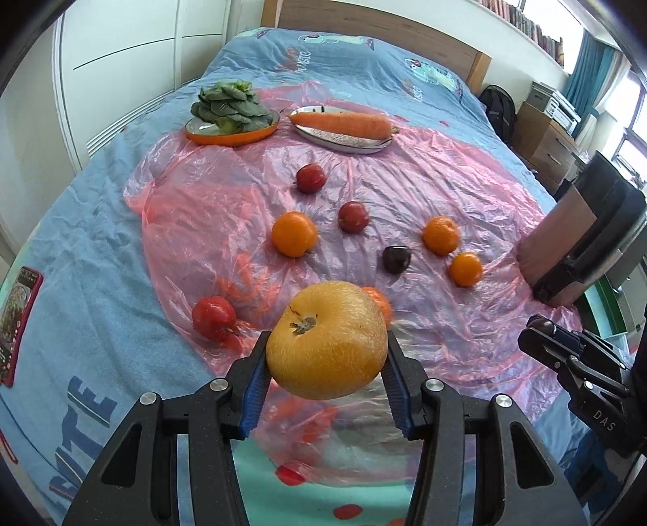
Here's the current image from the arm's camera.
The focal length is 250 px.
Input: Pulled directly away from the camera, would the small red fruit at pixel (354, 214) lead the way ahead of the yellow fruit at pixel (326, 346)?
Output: yes
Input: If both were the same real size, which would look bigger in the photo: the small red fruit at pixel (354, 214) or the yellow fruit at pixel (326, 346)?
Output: the yellow fruit
